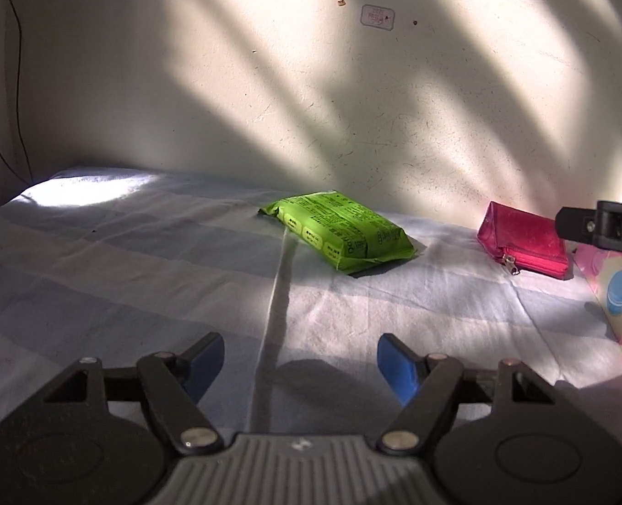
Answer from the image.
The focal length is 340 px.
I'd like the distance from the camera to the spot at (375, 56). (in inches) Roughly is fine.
about 12 inches

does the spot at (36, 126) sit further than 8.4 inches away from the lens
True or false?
true

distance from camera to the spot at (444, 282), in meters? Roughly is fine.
about 0.27 meters

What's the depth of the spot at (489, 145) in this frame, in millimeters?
about 341 millimeters

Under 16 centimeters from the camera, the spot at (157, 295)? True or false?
false

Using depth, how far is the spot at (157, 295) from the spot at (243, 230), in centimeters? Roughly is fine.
about 11 centimeters

